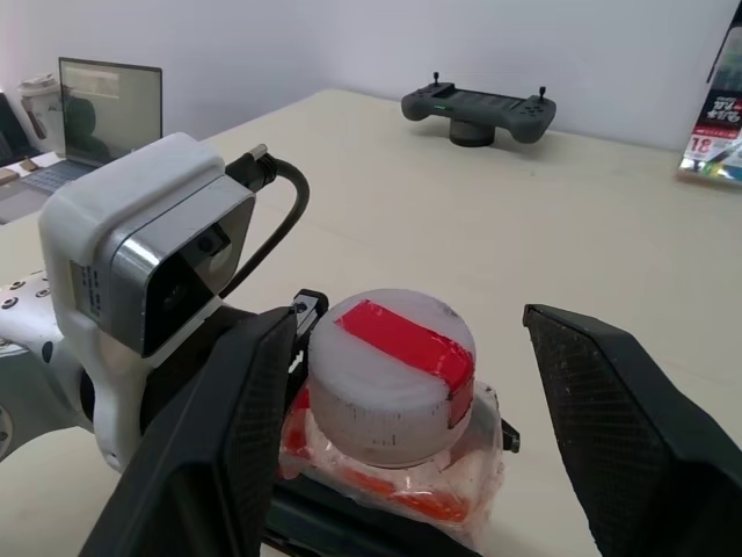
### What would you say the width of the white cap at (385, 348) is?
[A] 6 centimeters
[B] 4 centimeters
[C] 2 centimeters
[B] 4 centimeters

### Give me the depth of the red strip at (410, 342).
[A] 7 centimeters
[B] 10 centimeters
[B] 10 centimeters

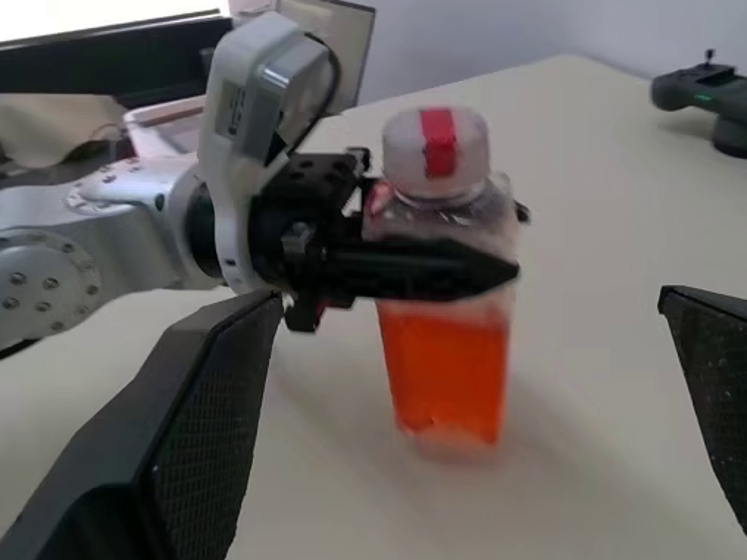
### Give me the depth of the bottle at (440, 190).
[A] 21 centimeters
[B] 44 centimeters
[A] 21 centimeters

